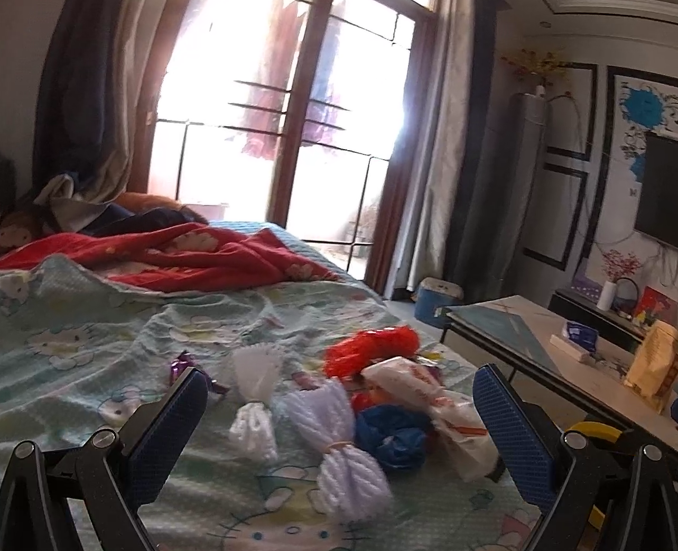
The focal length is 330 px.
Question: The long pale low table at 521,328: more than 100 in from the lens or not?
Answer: No

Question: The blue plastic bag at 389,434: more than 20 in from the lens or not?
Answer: No

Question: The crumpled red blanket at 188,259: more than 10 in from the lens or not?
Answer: Yes

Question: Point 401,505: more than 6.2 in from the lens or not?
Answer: Yes

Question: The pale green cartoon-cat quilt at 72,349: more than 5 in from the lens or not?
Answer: Yes

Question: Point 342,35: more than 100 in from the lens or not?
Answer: No

